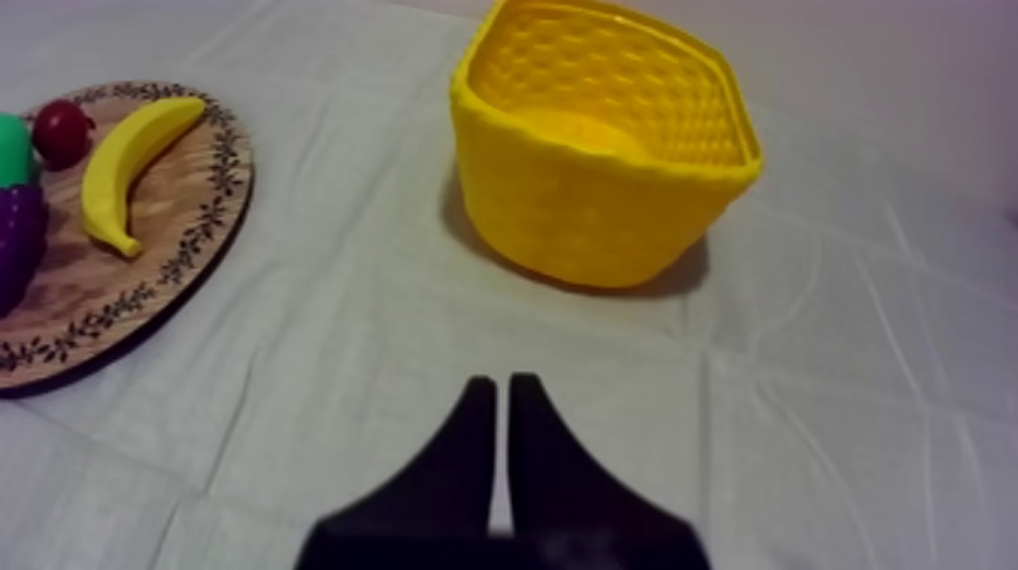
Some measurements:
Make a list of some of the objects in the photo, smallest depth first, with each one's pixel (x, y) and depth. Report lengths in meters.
1. round wooden tray: [84, 302], 0.269 m
2. red toy fruit: [61, 131], 0.319 m
3. yellow toy banana: [138, 138], 0.328 m
4. yellow basket: [597, 143], 0.465 m

